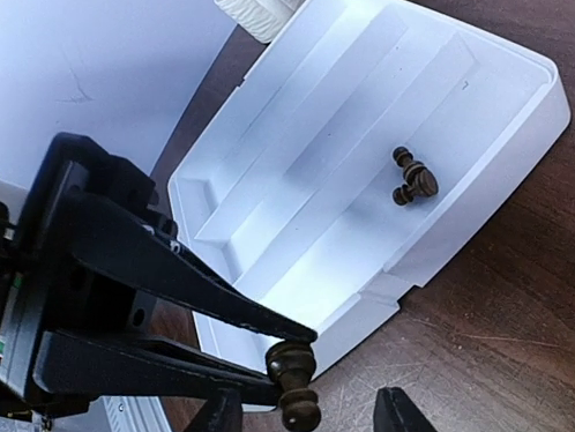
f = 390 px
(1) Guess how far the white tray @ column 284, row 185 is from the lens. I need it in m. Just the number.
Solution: 0.332
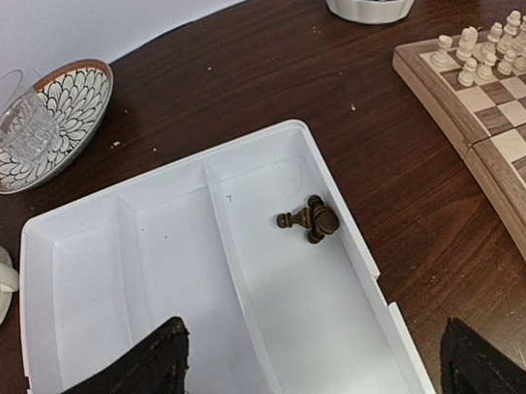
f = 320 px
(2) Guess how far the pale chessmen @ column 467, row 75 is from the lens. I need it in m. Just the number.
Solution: 0.283
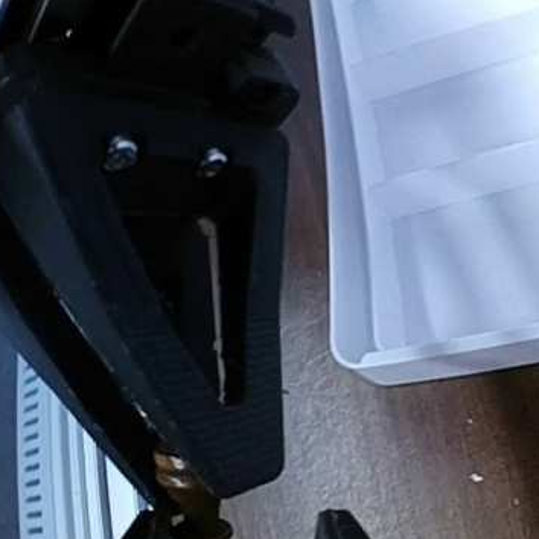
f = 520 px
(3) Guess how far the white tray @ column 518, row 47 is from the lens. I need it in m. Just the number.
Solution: 0.234
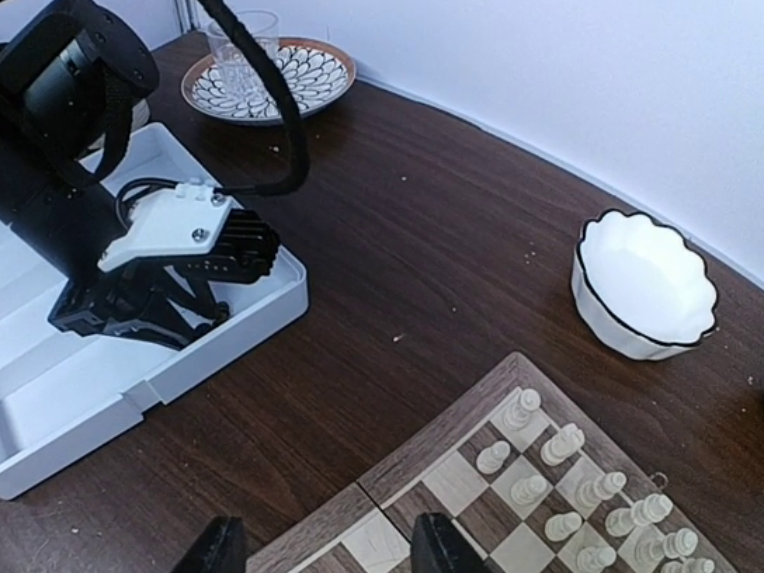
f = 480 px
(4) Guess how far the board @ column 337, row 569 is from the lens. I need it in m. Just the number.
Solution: 0.229
